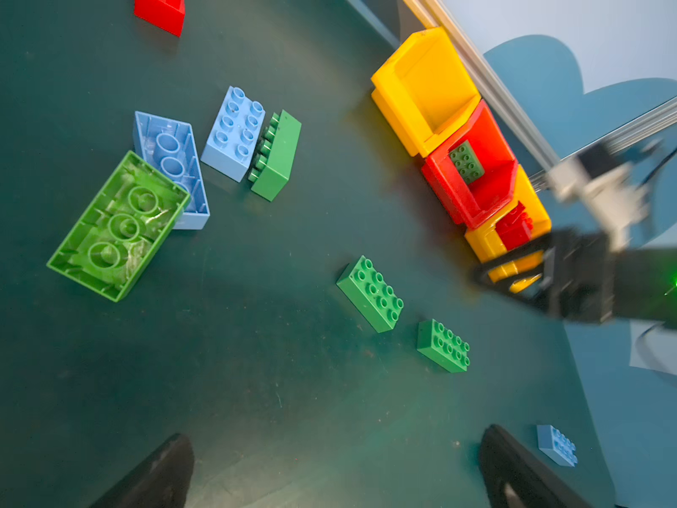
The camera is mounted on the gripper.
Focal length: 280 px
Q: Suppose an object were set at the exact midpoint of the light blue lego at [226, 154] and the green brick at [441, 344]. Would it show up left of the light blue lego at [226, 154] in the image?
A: no
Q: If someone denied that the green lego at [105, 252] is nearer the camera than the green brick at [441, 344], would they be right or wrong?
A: wrong
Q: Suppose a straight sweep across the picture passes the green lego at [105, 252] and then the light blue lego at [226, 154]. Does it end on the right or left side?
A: right
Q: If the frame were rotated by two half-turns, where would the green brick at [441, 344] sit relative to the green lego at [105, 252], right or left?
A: right
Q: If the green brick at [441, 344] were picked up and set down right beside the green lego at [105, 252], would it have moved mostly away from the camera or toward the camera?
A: toward the camera
